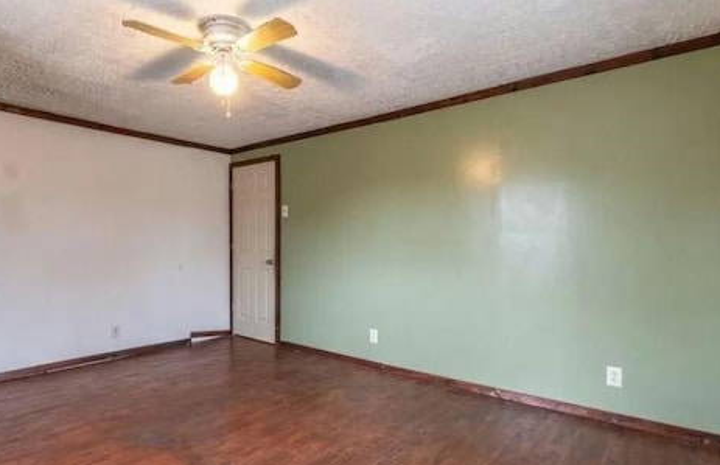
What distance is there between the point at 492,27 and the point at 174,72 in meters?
2.03

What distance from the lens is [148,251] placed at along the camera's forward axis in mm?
4624

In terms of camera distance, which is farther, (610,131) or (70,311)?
(70,311)

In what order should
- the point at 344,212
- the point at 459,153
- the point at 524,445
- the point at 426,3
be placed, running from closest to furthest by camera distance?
the point at 426,3 → the point at 524,445 → the point at 459,153 → the point at 344,212

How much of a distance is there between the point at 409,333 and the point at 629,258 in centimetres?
173

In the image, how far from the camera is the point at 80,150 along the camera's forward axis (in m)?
4.06

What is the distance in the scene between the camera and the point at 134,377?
372 cm

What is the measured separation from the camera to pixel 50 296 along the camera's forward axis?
12.5 feet

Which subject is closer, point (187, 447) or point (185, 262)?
point (187, 447)

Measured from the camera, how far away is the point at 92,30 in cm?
235

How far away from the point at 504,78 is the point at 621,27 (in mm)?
840

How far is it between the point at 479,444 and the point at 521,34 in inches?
92.7

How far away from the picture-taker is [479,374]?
3603 mm

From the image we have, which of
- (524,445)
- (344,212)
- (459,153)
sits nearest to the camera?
(524,445)

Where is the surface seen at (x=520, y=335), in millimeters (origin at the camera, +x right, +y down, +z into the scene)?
(1150, 751, 3430)

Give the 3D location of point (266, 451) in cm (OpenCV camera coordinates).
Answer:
(-53, 123, 249)

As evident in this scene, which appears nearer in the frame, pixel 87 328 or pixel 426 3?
pixel 426 3

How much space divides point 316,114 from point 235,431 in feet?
8.87

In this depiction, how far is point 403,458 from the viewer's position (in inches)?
98.4

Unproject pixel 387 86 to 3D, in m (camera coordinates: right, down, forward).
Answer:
(0.19, -1.09, 3.42)

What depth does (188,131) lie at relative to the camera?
15.0 feet

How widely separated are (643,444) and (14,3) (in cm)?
412

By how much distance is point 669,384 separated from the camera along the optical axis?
2899 mm
